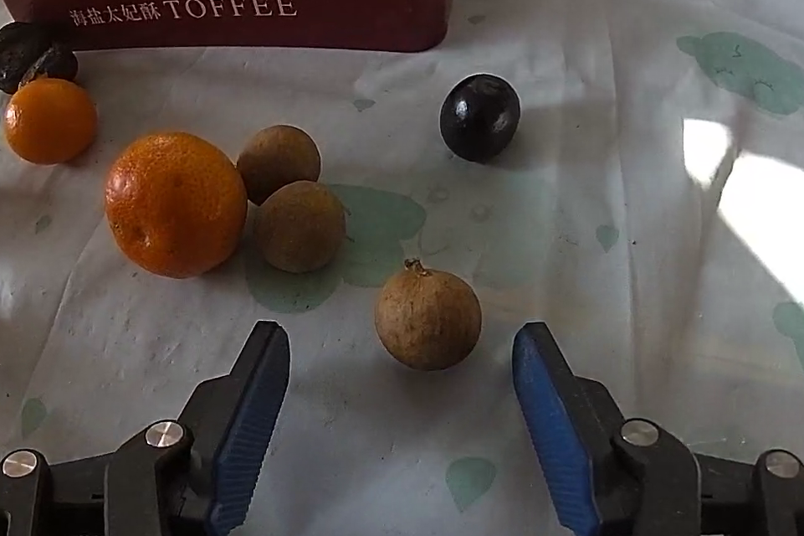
Query: What is the direct line distance between the dark round fruit at 478,115 and the small brown fruit at 427,315?
[1] 0.032 meters
[2] 0.094 meters
[3] 0.065 meters
[4] 0.045 meters
Result: [3]
Query: how wide would u say the small brown fruit at 427,315 is
[1] 0.014 meters
[2] 0.043 meters
[3] 0.025 meters
[4] 0.008 meters
Result: [3]
Query: closest to cam between the small brown fruit at 427,315 and the dark round fruit at 478,115?
[1] the small brown fruit
[2] the dark round fruit
Result: [1]
